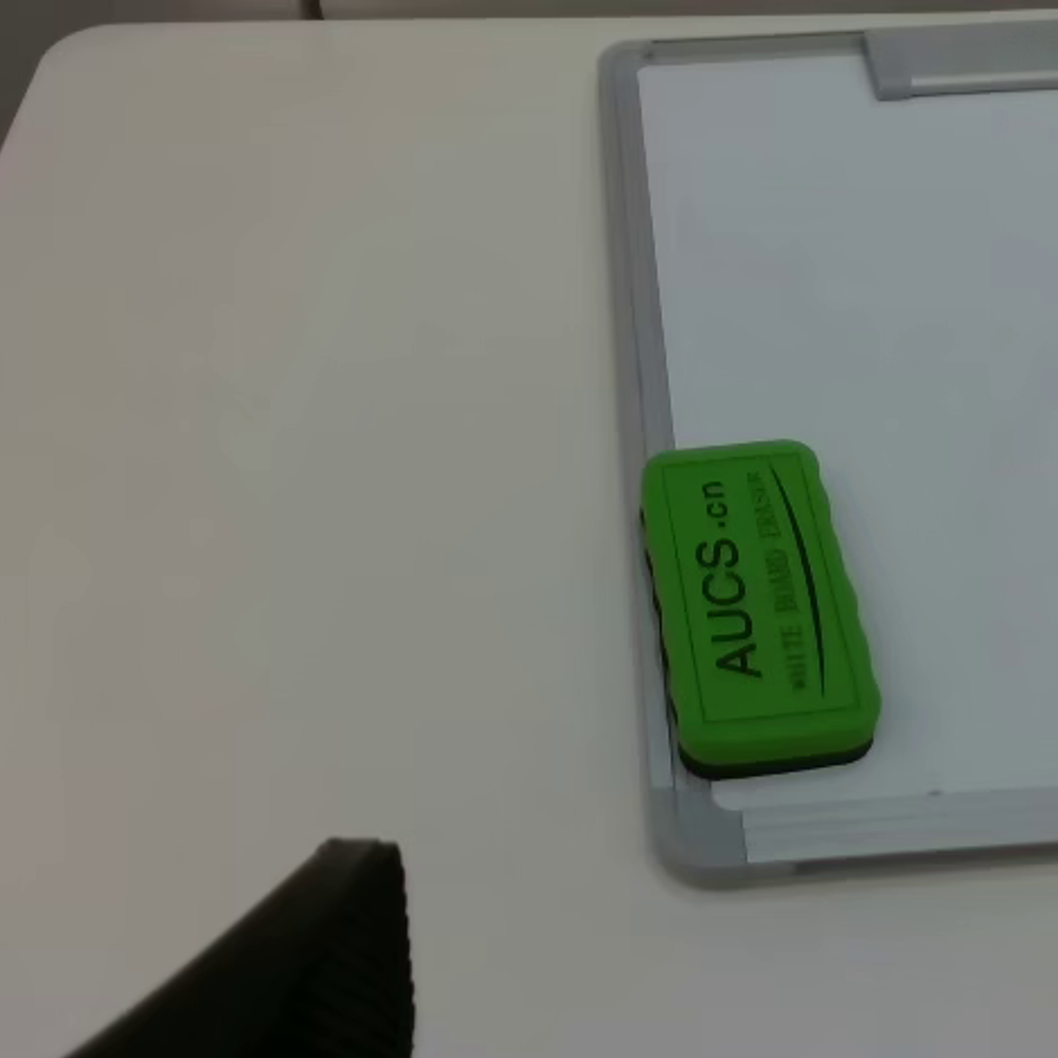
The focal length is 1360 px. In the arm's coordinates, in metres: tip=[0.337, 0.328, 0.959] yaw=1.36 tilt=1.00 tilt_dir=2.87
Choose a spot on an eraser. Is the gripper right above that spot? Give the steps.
Eraser: pixel (757, 602)
Spot straight below the gripper: below the image
Error right in the image ≈ 0.030 m
Error up in the image ≈ 0.165 m
Image right, in the arm's axes = (cos(yaw), sin(yaw)) = (cos(1.36), sin(1.36)) = (0.209, 0.978)
Image up, in the arm's axes = (-sin(yaw), cos(yaw)) = (-0.978, 0.209)
Move = error right · image right + error up · image up = 0.030 · (0.209, 0.978) + 0.165 · (-0.978, 0.209) = (-0.155, 0.064) m
New position = tip + move = (0.337, 0.328) + (-0.155, 0.064) = (0.182, 0.392) m
Distance to move = √((-0.155)² + 0.064²) = 0.168 m
Lined up (within 0.02 m)? 0.168 ≥ 0.02, so no
